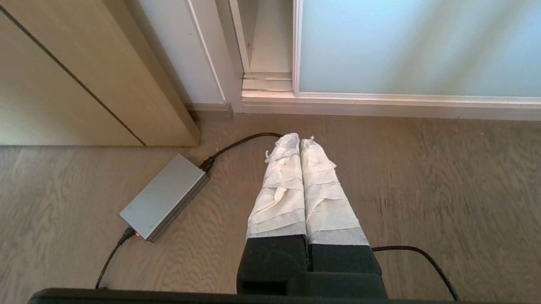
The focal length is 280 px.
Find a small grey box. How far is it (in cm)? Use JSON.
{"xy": [164, 197], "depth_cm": 68.8}
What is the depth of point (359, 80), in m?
0.73
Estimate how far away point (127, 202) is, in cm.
74.7
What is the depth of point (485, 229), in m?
0.68
